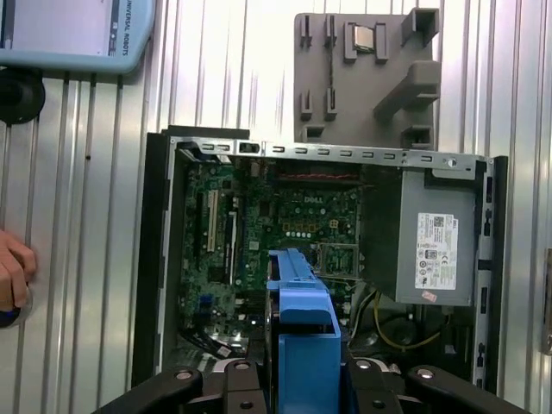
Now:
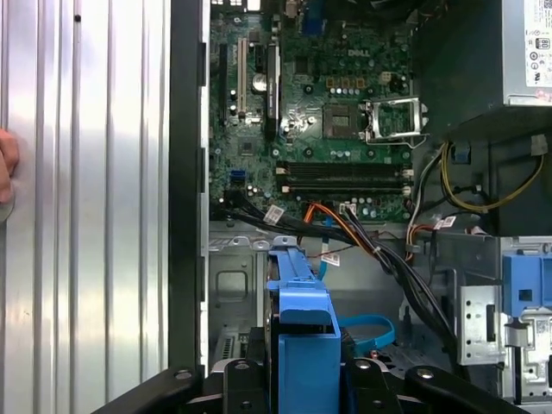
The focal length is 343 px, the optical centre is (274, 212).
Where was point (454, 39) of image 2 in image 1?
[380, 218]
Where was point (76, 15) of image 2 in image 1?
[87, 156]
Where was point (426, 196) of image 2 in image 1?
[363, 321]
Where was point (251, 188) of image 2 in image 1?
[215, 312]
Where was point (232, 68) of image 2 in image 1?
[206, 210]
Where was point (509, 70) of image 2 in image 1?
[402, 275]
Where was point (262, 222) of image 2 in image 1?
[216, 353]
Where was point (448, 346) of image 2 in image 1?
out of view
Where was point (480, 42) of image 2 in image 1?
[390, 238]
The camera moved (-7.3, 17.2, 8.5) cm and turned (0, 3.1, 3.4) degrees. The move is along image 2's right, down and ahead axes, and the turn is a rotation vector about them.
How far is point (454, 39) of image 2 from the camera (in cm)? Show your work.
Match in image 1: (380, 218)
Lens distortion: small
With the camera's turn undone = (380, 218) rotated by (0, -3.1, -3.4) degrees = (360, 212)
Disparity in y = 212 - 39 = 173 px
Pixels from centre = 212 - 212 = 0 px
Depth = (focal length * move down - pixels from centre * move ahead) / disparity = (343 * 17.2 - 0 * 8.5) / 173 = (5899.6 - 0) / 173 = 5899.6 / 173 = 34.1 cm
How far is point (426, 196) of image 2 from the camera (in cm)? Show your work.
Match in image 1: (363, 321)
Lens distortion: small
With the camera's turn undone = (363, 321) rotated by (0, -3.1, -3.4) degrees = (350, 315)
Disparity in y = 315 - 196 = 119 px
Pixels from centre = 315 - 212 = 103 px
Depth = (focal length * move down - pixels from centre * move ahead) / disparity = (343 * 17.2 - 103 * 8.5) / 119 = (5899.6 - 875.5) / 119 = 5024.1 / 119 = 42.2 cm
